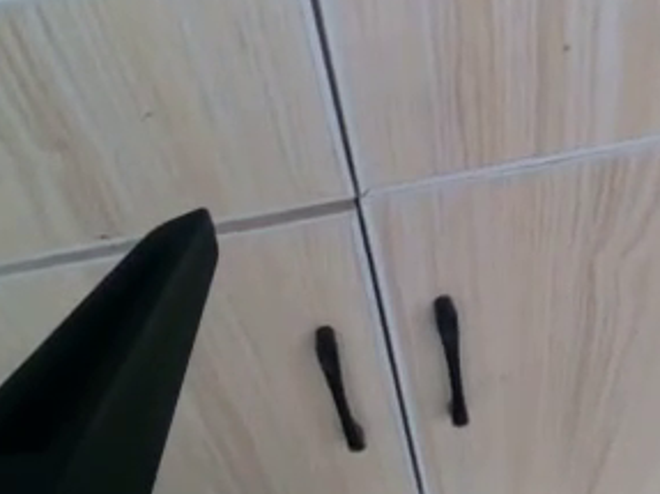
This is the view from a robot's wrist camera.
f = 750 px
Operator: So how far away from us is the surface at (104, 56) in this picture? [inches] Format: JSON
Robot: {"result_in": 13.7}
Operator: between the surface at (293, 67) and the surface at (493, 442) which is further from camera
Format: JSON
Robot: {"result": "surface at (493, 442)"}
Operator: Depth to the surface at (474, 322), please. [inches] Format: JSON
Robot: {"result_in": 18.8}
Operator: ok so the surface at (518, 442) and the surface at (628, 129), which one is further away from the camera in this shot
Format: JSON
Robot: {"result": "surface at (518, 442)"}
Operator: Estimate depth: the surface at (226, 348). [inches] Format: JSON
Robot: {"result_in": 18.9}
